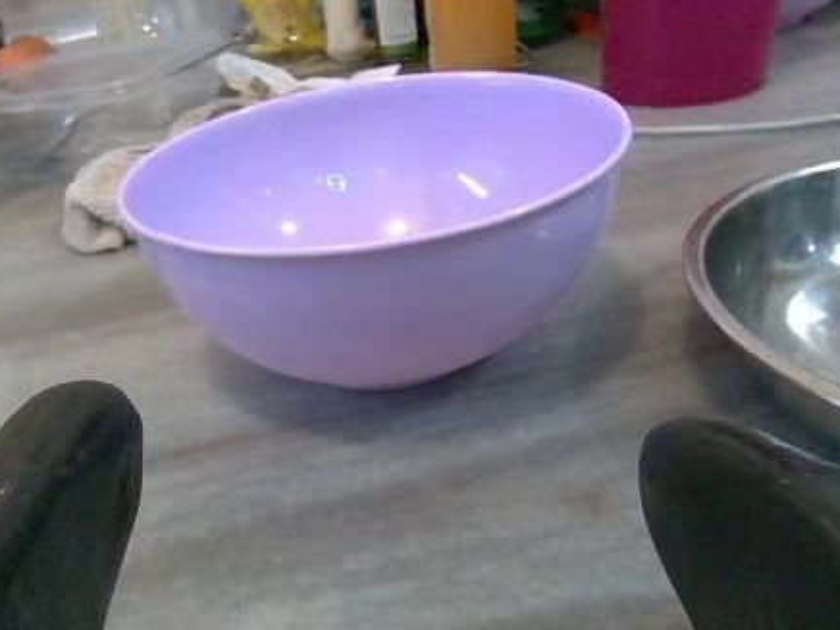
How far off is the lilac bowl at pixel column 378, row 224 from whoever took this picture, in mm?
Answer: 273 mm
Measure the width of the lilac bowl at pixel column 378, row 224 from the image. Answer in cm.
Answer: 11.4 cm
